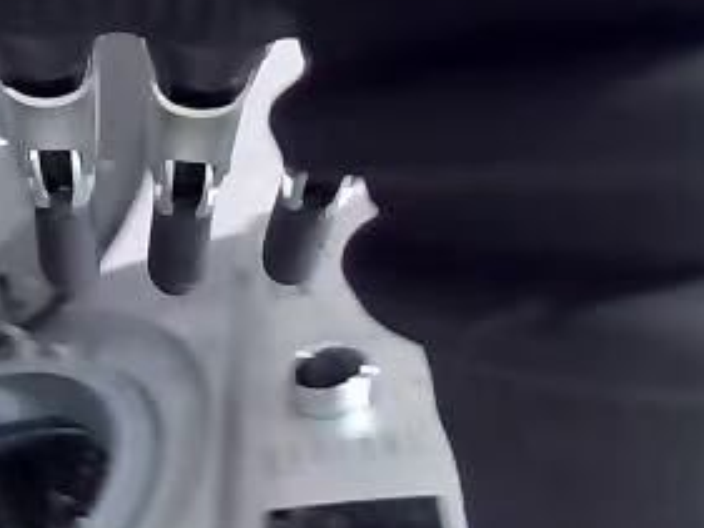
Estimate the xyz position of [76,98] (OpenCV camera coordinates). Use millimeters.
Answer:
(-78, -47, 215)

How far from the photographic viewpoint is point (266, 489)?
0.35 meters

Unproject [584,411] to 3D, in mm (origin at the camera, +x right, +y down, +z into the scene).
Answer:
(20, 13, 68)

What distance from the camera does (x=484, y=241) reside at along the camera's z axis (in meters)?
0.07

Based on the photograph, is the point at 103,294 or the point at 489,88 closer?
the point at 489,88

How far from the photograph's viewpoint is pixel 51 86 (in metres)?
0.19

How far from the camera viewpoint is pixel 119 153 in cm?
59.2

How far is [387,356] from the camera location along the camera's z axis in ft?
1.39

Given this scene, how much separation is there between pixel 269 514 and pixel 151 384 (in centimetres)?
16.2

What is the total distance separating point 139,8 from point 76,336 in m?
0.52

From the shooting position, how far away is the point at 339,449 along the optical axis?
1.215 feet

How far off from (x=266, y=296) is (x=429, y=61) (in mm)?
453

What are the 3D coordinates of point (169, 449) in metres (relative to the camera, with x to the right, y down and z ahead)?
(-0.101, 0.103, 0.403)

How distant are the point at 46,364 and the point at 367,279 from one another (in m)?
0.52

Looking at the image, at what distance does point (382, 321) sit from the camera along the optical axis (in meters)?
0.08

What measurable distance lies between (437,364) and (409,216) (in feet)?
0.05

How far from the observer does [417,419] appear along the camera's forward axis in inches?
14.97

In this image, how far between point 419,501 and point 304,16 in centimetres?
29.8

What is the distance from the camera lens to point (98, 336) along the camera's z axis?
54.4cm

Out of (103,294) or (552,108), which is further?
(103,294)
